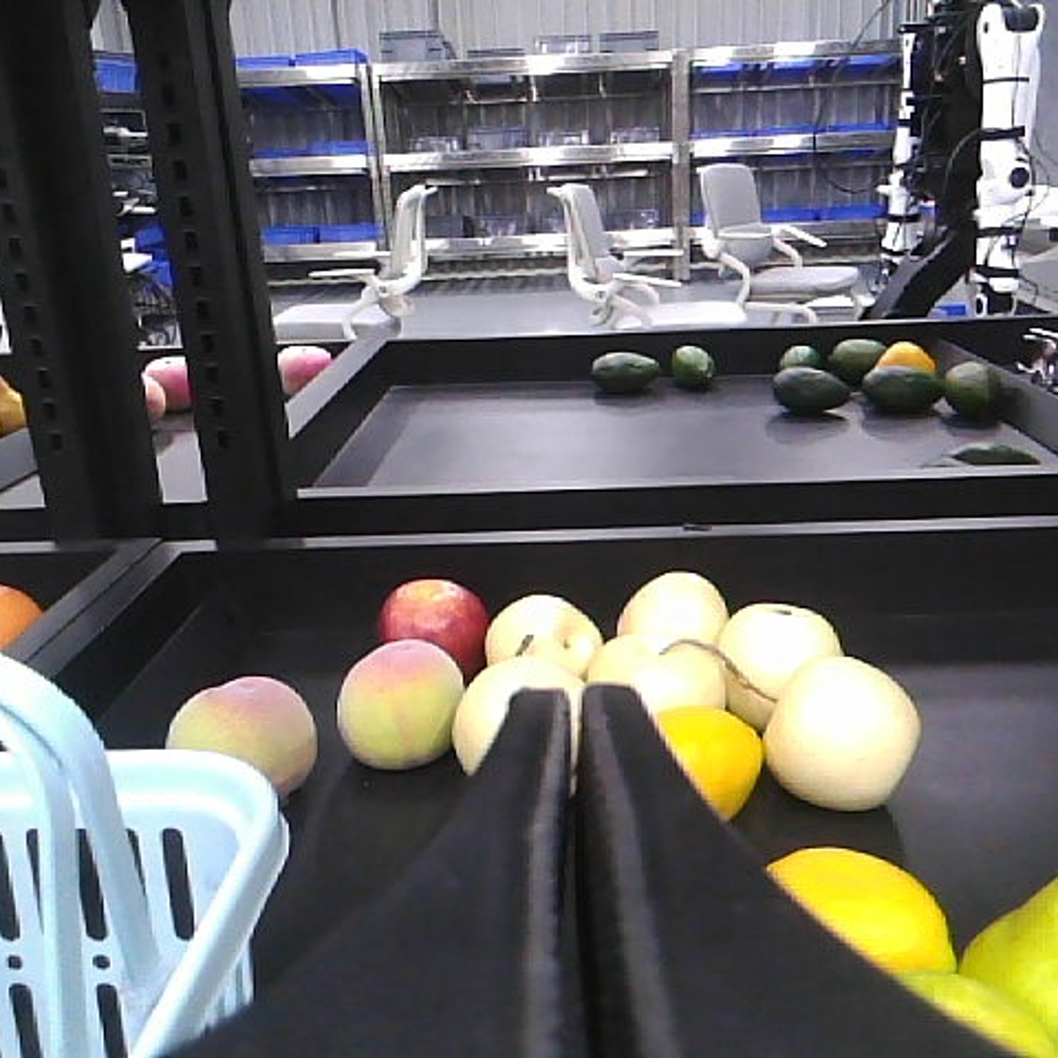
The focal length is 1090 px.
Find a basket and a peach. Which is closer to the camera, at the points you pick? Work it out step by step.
Basket: pixel (20, 935), depth ~ 40.1 cm
Peach: pixel (250, 717), depth ~ 59.9 cm
Comparison: 40.1 < 59.9
Answer: basket
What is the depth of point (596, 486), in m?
0.91
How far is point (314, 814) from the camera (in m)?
0.62
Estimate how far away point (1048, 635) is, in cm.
78.1
